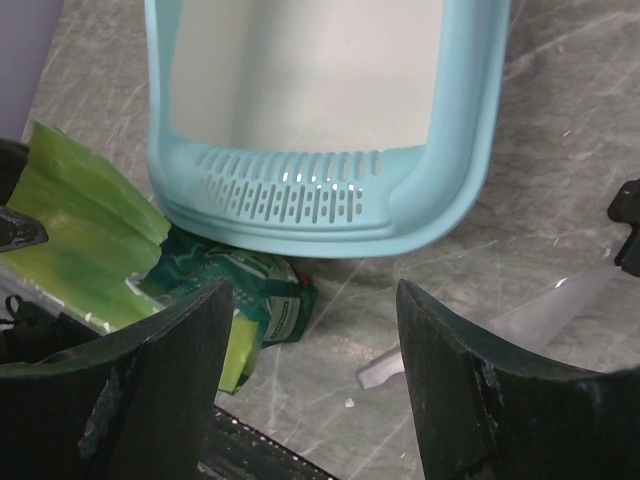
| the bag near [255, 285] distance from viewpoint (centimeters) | 32.6 |
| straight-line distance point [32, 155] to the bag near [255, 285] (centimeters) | 19.6 |
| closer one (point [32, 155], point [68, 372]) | point [68, 372] |
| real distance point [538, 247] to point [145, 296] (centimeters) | 31.8 |
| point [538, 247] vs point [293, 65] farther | point [293, 65] |
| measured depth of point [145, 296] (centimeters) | 27.2 |
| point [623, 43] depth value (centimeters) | 33.2 |
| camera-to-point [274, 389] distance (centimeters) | 41.9 |
